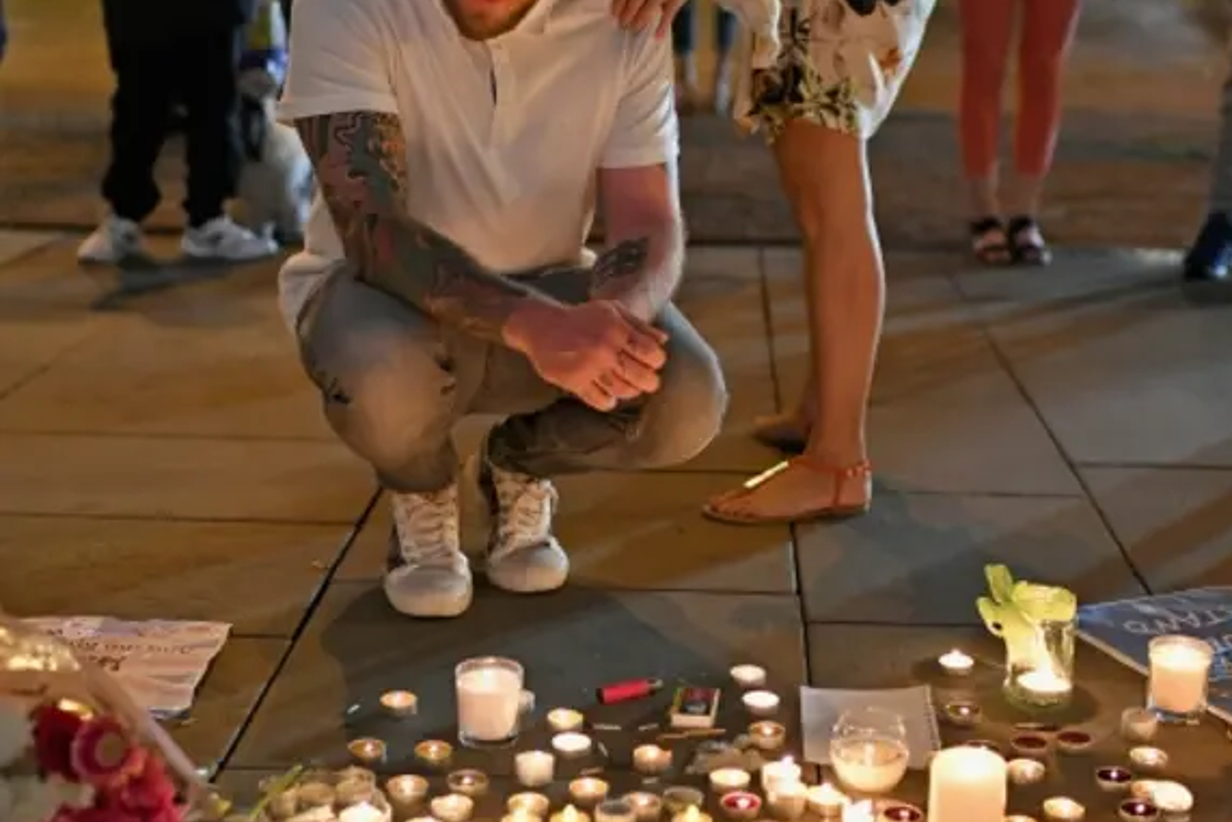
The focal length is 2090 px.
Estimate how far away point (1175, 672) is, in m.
2.92
